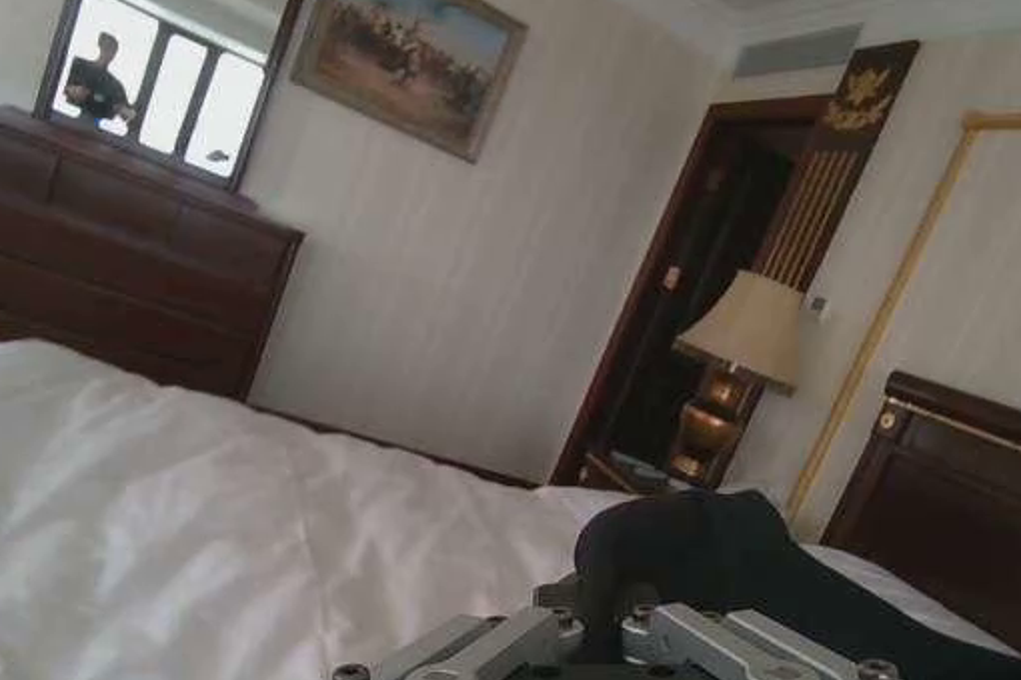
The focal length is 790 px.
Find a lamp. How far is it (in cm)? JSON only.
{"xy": [749, 335], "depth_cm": 246.2}
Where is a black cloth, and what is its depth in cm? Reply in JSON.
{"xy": [105, 101], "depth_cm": 273.4}
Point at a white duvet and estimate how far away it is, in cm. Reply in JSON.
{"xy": [145, 565], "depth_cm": 79.1}
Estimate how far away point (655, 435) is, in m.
3.824
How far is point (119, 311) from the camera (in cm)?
255.3
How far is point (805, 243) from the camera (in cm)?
277.0
